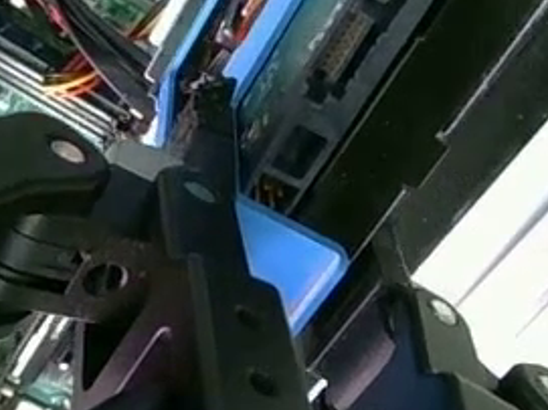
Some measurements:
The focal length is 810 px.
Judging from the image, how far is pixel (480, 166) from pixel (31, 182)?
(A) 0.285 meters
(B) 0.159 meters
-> B
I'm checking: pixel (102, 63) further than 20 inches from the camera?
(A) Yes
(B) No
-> B
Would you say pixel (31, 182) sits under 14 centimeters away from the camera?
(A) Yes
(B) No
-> A
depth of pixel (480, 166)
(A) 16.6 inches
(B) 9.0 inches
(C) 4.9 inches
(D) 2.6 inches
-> B
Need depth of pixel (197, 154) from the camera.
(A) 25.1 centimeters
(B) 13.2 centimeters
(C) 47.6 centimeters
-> B
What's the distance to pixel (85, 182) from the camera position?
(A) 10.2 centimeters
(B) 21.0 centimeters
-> A
